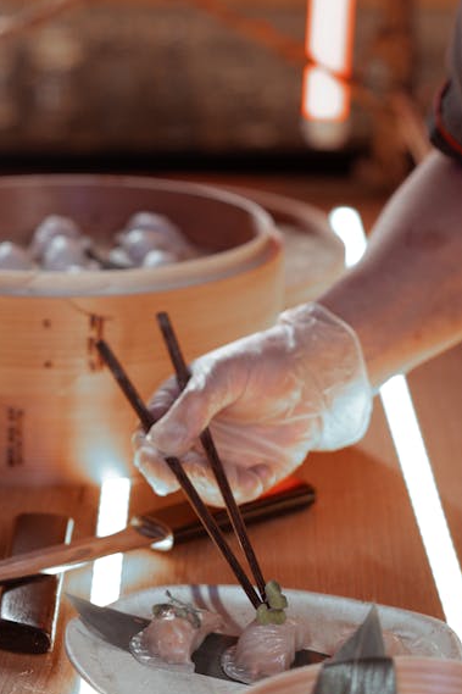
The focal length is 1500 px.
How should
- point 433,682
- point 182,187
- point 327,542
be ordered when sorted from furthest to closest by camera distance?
point 182,187
point 327,542
point 433,682

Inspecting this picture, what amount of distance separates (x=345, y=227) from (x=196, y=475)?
1.55 metres

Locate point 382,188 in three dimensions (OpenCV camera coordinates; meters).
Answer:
(0.37, -0.39, 3.71)

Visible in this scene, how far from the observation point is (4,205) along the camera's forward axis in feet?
8.04

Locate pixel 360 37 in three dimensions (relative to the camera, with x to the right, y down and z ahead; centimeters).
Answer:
(52, -124, 607)

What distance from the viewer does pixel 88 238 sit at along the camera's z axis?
7.97 feet

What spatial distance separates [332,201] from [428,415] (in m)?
1.44

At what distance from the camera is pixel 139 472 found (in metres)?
1.93

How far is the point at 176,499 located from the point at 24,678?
45cm

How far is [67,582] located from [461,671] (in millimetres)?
594

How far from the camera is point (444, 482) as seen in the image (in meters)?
1.97

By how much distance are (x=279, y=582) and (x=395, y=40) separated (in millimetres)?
2360

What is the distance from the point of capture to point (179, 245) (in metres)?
2.32

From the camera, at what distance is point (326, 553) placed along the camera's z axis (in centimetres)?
174

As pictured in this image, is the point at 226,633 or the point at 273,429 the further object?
the point at 273,429

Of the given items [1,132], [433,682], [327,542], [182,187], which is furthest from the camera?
[1,132]

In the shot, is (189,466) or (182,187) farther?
(182,187)

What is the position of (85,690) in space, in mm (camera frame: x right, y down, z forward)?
(-138, 328, 1432)

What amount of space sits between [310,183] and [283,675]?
2.76 m

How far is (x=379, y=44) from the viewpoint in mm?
3781

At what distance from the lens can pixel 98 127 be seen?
589cm

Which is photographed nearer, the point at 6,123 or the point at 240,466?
the point at 240,466

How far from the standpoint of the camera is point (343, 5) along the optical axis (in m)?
3.39
